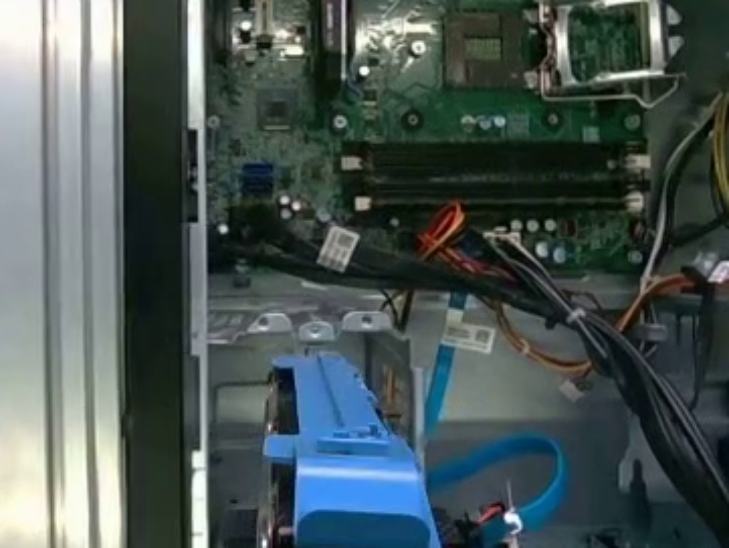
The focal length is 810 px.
which nearer the carrier at (346, 494) or the spot at (483, 429)	The carrier at (346, 494)
estimated depth of the spot at (637, 25)	44.0 cm
sensor-to-spot at (620, 100) distance	44.0 cm
the spot at (653, 77) distance from lens	41.9 cm
